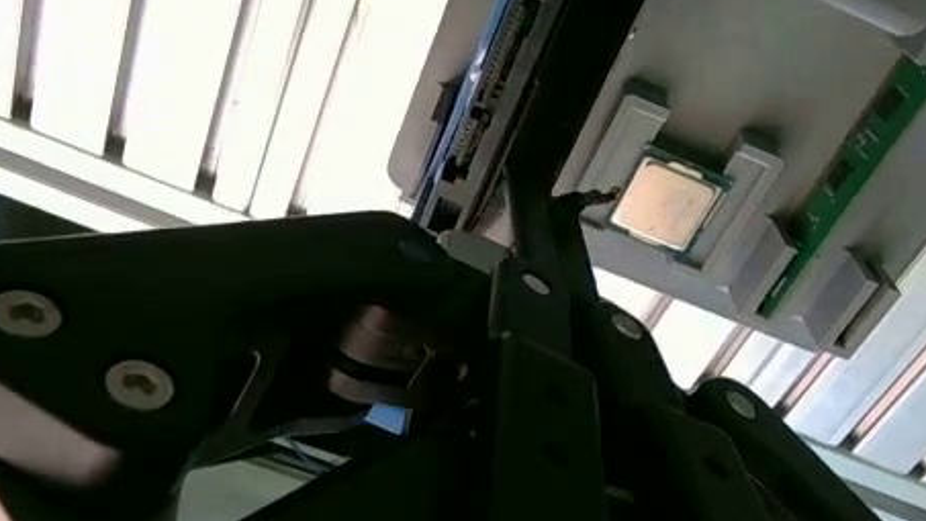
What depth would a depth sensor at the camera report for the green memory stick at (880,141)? around 27.6 centimeters
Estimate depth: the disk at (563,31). around 14.6 centimeters
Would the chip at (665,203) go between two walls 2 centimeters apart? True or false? false
